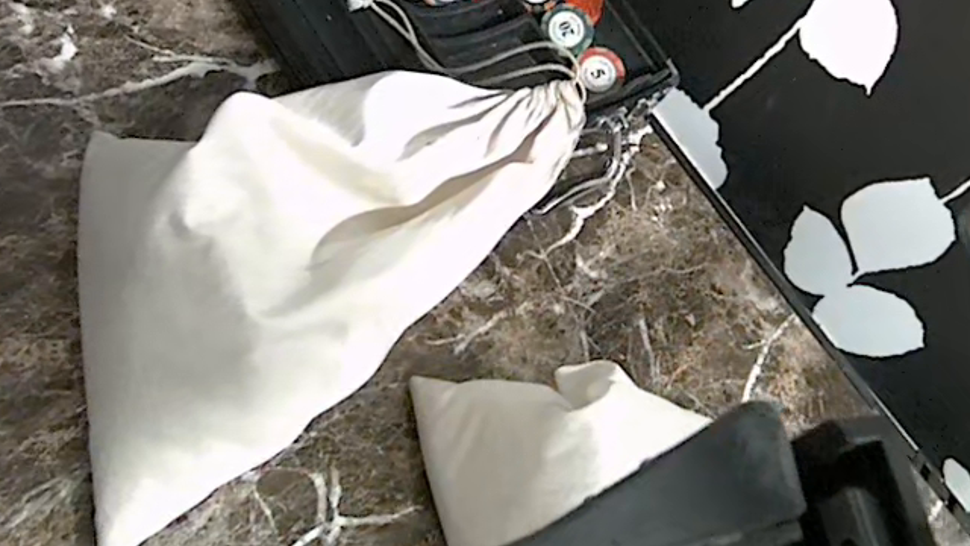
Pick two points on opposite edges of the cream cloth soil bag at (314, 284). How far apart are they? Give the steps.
True span ≈ 12.6 cm
Edge pixels: (208, 124), (372, 372)
Apparent span = √((372 - 208)² + (372 - 124)²) = 297 px
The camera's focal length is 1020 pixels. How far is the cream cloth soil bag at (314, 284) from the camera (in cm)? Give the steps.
Distance from the camera = focal length × true span / apparent span = 1020 × 12.6 / 297 = 43.3 cm
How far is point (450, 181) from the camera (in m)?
0.523
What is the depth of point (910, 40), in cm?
76.4
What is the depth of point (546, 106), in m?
0.567
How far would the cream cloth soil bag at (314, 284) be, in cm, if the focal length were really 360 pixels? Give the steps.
Distance from the camera = focal length × true span / apparent span = 360 × 12.6 / 297 = 15.3 cm
